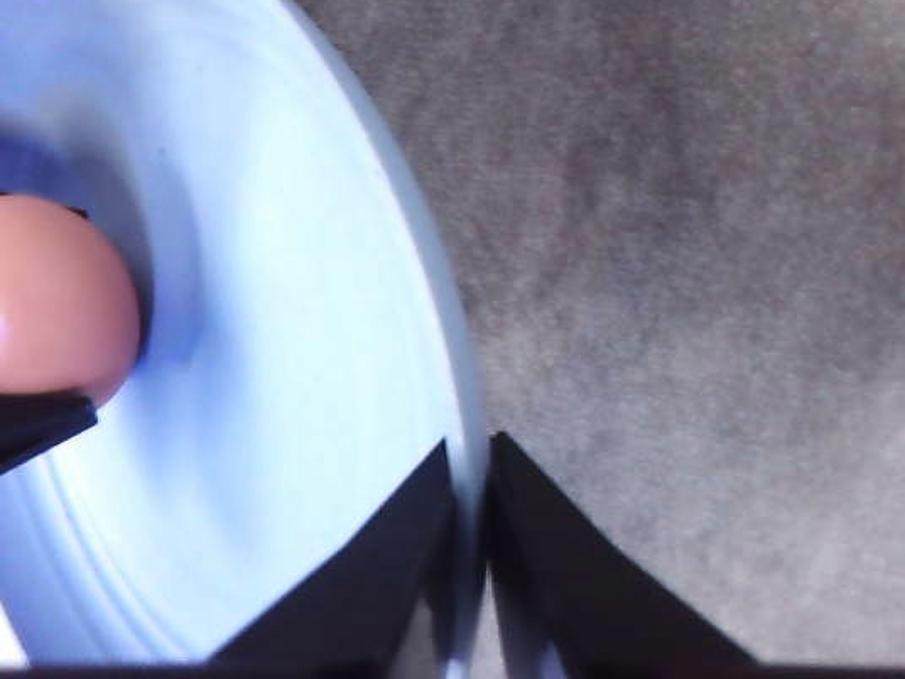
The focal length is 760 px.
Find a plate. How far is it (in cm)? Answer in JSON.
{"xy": [134, 80], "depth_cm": 16.9}
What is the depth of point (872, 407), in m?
0.167
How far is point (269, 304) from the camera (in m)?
0.163
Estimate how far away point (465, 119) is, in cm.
23.7
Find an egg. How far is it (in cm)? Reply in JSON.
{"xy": [29, 311], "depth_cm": 16.3}
